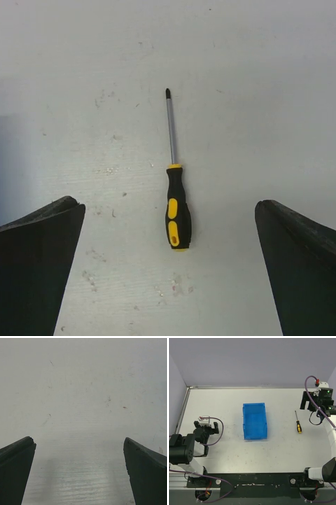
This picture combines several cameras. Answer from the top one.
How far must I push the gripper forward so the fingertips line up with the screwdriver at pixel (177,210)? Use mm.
108
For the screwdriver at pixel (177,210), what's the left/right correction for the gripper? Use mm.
right: 8
